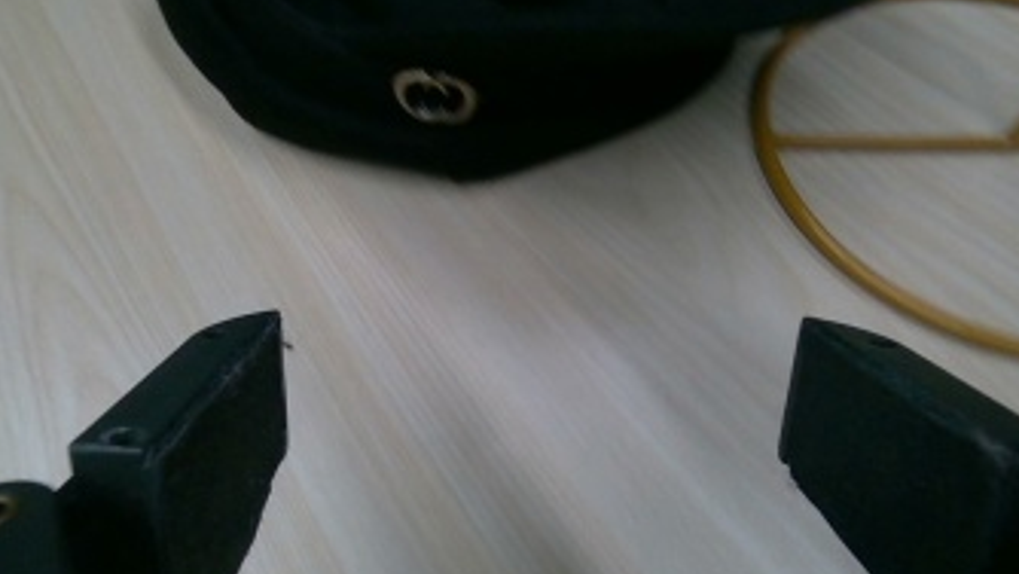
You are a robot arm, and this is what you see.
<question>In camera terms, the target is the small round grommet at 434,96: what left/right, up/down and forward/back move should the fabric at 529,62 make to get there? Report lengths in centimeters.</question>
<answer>Left: 3 cm, down: 1 cm, forward: 1 cm</answer>
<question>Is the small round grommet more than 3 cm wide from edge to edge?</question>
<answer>No</answer>
